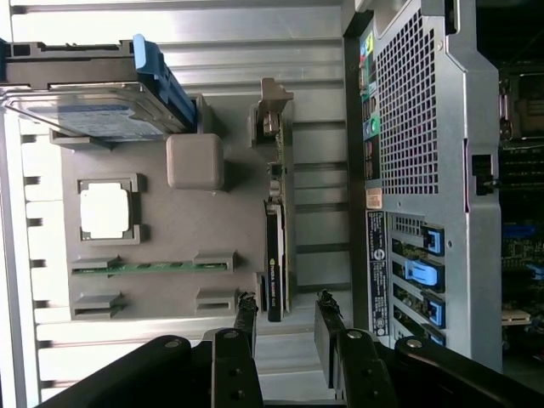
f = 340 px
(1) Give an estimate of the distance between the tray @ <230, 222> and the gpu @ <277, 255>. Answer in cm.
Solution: It comes to 8.9 cm.
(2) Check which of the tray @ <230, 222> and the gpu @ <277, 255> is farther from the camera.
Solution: The tray is farther.
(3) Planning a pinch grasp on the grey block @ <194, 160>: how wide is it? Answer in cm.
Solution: 3.0 cm, roughly.
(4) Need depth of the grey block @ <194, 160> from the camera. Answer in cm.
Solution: That's 17.8 cm.
